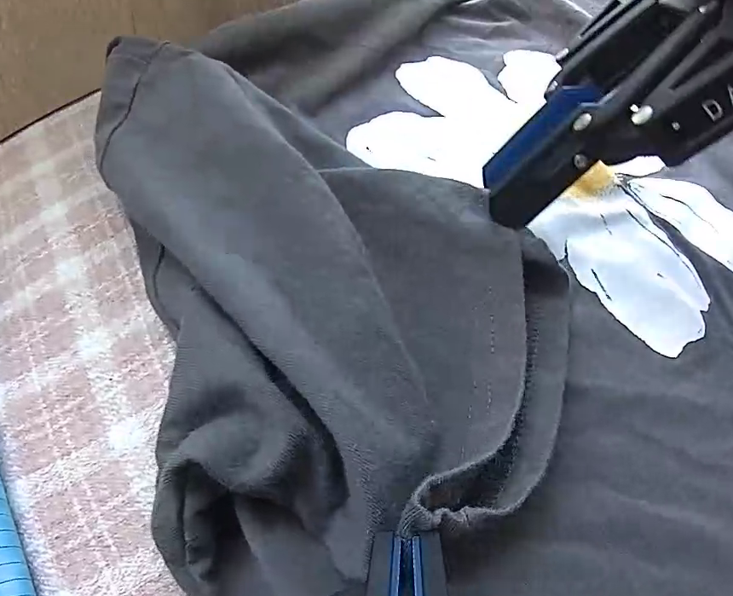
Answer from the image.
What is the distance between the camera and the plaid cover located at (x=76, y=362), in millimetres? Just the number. 179
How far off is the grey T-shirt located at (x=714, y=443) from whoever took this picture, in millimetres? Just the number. 165
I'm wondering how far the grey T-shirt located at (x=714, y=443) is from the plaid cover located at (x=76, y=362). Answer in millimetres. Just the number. 249
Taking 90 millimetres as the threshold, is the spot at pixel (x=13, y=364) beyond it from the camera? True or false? true
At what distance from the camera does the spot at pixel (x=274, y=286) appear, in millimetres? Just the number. 155
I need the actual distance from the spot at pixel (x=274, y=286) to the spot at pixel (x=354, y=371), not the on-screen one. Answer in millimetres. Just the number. 36
